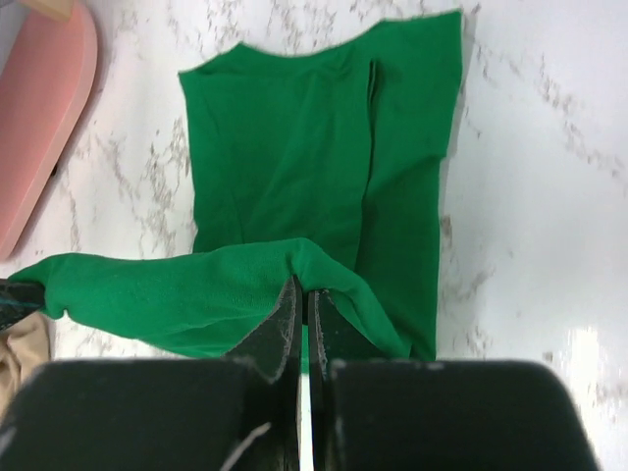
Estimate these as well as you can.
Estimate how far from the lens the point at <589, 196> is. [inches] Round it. 8
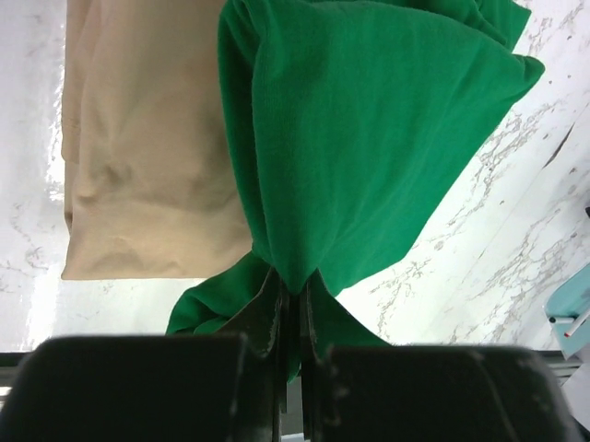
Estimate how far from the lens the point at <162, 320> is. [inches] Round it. 12
